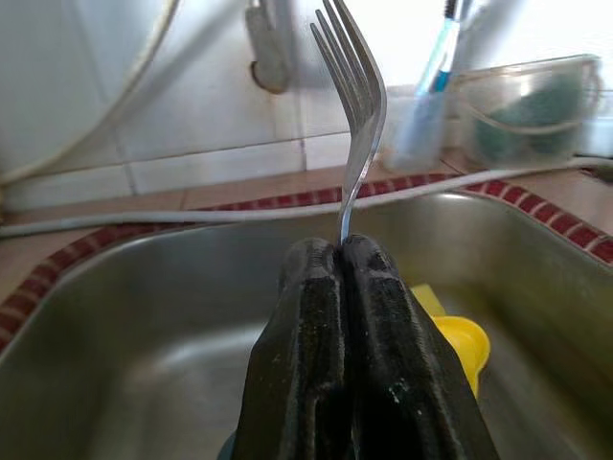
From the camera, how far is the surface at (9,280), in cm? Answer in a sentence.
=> The estimated depth of the surface at (9,280) from the camera is 29.5 cm.
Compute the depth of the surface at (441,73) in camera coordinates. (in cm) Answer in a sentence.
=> The surface at (441,73) lies at roughly 35.4 cm from the camera.
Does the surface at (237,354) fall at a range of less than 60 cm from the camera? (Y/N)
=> Y.
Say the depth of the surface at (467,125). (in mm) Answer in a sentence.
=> Looking through the camera, the surface at (467,125) is about 367 mm away.
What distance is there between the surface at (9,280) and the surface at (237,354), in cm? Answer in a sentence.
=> A straight line from the surface at (9,280) to the surface at (237,354) would be 21.2 cm long.
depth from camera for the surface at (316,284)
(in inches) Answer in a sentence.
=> The range from the camera to the surface at (316,284) is 2.9 in.
